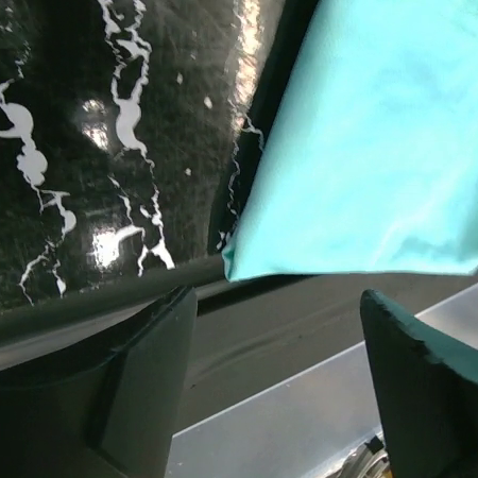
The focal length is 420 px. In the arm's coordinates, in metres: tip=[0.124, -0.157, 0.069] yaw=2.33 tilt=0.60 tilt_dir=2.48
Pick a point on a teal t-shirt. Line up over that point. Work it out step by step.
Teal t-shirt: pixel (410, 161)
Where the gripper would land: (200, 200)
Error right in the picture ≈ 0.121 m
Error up in the picture ≈ -0.015 m, ignoring height (the point only appears above the landing spot because of the viewpoint)
Picture right, in the arm's axes = (cos(yaw), sin(yaw)) = (cos(2.33), sin(2.33)) = (-0.688, 0.725)
Picture up, in the arm's axes = (-sin(yaw), cos(yaw)) = (-0.725, -0.688)
Move = error right × picture right + error up × picture up = 0.121 × (-0.688, 0.725) + (-0.015) × (-0.725, -0.688) = (-0.072, 0.098) m
Goal = tip + move = (0.124, -0.157) + (-0.072, 0.098) = (0.052, -0.059) m
Distance to move = √((-0.072)² + 0.098²) = 0.122 m
Already lined up (within 0.02 m)? 0.122 ≥ 0.02, so no
